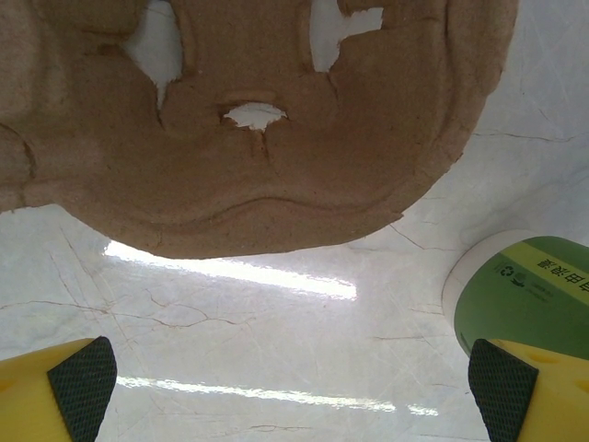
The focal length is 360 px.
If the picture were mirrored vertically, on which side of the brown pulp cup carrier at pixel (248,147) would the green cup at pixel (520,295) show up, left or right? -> Right.
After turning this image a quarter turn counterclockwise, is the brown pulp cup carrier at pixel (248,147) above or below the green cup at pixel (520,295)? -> Below.
